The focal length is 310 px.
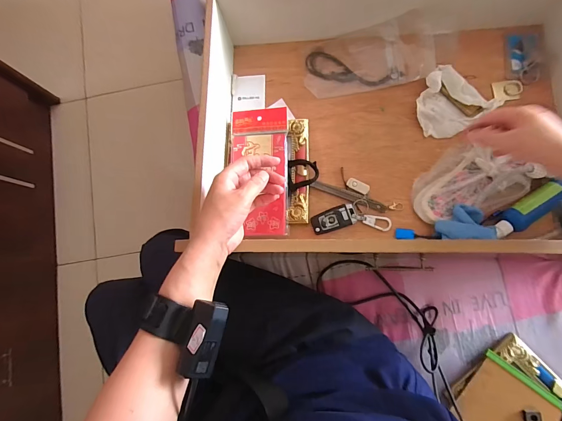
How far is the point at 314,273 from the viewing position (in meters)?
0.540

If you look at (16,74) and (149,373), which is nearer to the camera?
(149,373)

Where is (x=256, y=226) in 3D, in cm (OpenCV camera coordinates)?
(-3.8, 2.6, 49.5)

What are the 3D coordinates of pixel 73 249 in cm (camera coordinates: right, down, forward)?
(-65.9, 12.5, 99.8)

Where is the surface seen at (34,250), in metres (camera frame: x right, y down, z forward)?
(-0.800, 0.129, 1.017)

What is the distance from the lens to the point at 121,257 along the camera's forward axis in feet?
3.372

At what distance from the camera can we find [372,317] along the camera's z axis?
20.40 inches

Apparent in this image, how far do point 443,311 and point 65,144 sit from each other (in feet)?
4.020

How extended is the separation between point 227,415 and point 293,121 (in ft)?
1.424

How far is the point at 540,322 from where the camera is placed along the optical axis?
0.485m

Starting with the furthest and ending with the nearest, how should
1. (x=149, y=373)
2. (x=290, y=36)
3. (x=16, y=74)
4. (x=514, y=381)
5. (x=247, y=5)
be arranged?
(x=16, y=74)
(x=290, y=36)
(x=247, y=5)
(x=514, y=381)
(x=149, y=373)

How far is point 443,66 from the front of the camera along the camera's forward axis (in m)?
0.520

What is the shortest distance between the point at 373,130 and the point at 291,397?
418 mm

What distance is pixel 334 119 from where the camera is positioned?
0.548m

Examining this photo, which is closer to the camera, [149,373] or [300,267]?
[149,373]

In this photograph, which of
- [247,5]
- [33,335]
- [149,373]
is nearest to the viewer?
[149,373]

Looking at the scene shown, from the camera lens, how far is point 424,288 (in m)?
0.509

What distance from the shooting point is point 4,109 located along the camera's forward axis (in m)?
1.003

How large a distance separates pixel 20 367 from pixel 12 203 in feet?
1.608

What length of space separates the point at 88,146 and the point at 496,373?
4.033 ft

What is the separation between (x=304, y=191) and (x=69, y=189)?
0.911m

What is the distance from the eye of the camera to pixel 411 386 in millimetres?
372

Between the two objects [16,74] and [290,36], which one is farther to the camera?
[16,74]
